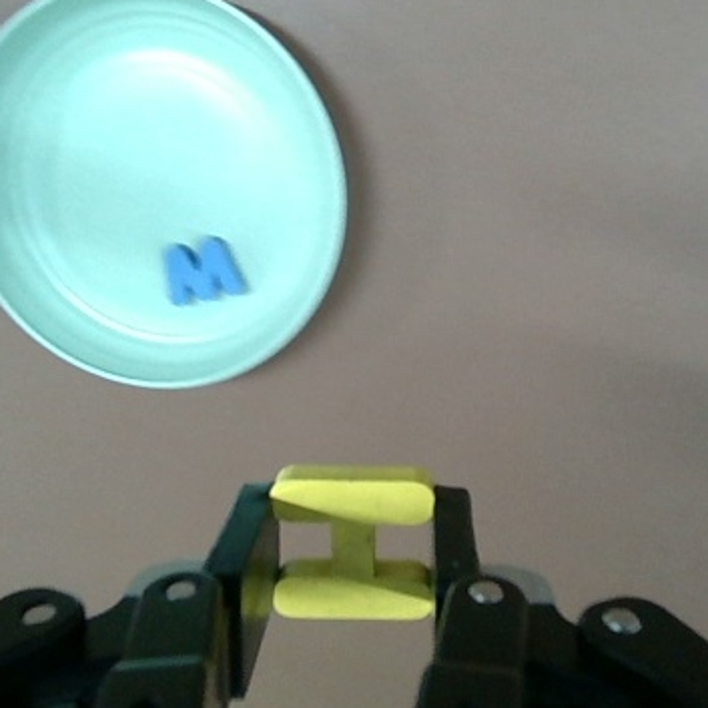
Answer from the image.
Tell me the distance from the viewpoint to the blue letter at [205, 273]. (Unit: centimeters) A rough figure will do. 39 cm or so.
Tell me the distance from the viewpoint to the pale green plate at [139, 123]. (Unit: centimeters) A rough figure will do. 39 cm or so.
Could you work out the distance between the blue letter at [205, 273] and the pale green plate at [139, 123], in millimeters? Estimated: 82 mm.
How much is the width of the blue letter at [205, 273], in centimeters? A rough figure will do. I'd estimate 4 cm.
